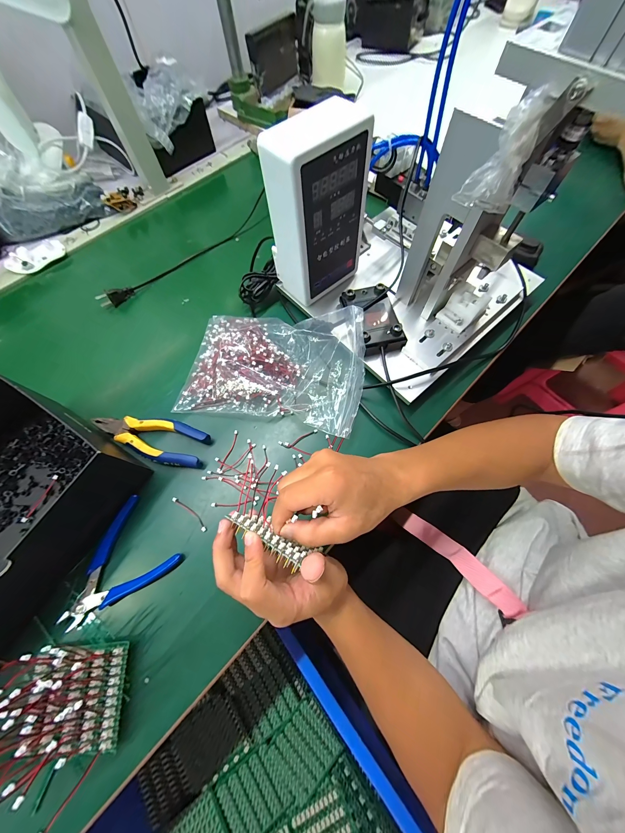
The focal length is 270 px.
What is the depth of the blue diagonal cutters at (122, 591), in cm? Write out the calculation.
Opposite edges: (137, 495), (64, 633)
Actual size parallel to the image plane ≈ 17.2 cm
Size in pixels = √((137 − 64)² + (633 − 495)²) = 156 px
Depth = focal length × actual size ÷ size in pixels = 270 × 17.2 ÷ 156 = 29.8 cm
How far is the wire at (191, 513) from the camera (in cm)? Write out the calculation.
Opposite edges: (174, 496), (207, 530)
Actual size parallel to the image plane ≈ 5.6 cm
Size in pixels = √((207 − 174)² + (530 − 496)²) = 47 px
Depth = focal length × actual size ÷ size in pixels = 270 × 5.6 ÷ 47 = 32.2 cm
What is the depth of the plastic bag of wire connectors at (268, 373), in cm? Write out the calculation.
Opposite edges: (188, 375), (364, 375)
Actual size parallel to the image plane ≈ 24.0 cm
Size in pixels = 364 − 188 = 176 px
Depth = focal length × actual size ÷ size in pixels = 270 × 24.0 ÷ 176 = 36.8 cm
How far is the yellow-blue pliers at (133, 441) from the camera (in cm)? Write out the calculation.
Opposite edges: (94, 424), (211, 441)
Actual size parallel to the image plane ≈ 15.3 cm
Size in pixels = √((211 − 94)² + (441 − 424)²) = 118 px
Depth = focal length × actual size ÷ size in pixels = 270 × 15.3 ÷ 118 = 35.0 cm
